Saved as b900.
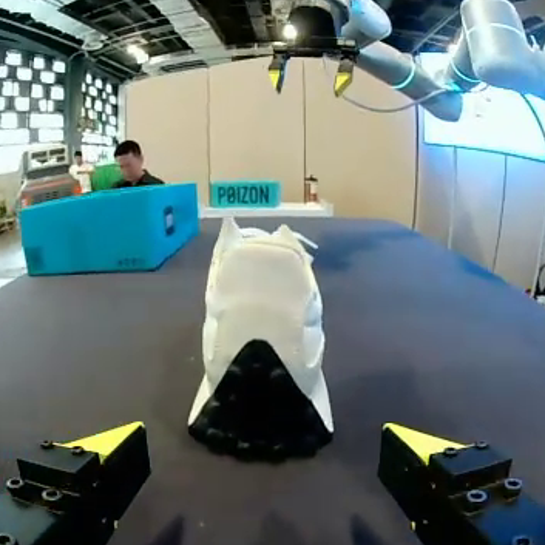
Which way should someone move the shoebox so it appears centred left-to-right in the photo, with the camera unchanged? right
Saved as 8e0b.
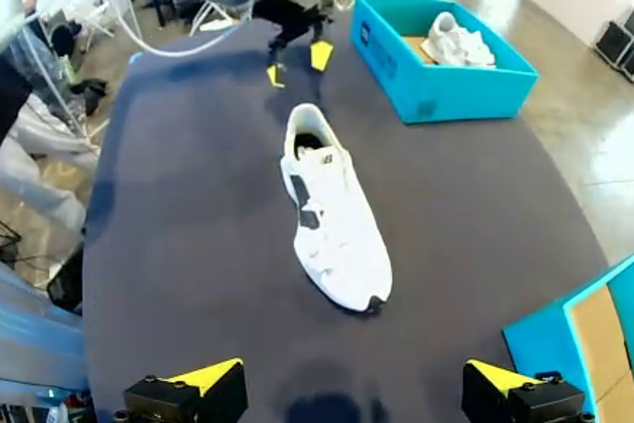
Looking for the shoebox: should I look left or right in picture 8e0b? right
